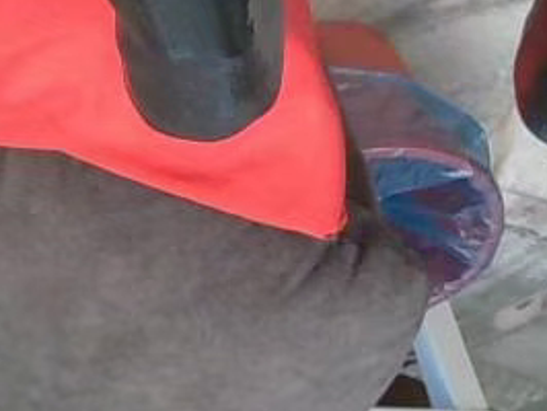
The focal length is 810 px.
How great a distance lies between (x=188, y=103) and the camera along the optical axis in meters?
0.09

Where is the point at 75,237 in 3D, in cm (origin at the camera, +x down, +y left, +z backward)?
(1.3, 8.5, -35.7)

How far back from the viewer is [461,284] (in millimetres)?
858

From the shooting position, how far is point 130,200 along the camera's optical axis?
0.36 m

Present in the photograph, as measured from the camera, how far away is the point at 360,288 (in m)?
0.39

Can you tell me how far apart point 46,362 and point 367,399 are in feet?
0.53

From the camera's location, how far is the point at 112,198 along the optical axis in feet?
1.17

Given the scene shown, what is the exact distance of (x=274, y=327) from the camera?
0.38 m

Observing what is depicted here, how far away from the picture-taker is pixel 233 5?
70 millimetres

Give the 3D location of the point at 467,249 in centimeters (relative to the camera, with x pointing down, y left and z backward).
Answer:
(4.5, -20.0, -83.0)

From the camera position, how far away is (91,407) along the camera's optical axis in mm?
398

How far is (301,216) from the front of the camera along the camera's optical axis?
36.1 centimetres

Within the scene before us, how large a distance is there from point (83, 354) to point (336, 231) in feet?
0.41

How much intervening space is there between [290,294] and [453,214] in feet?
1.57

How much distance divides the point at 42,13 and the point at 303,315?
0.580ft

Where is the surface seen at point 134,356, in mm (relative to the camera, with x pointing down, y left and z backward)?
(67, 62, -377)
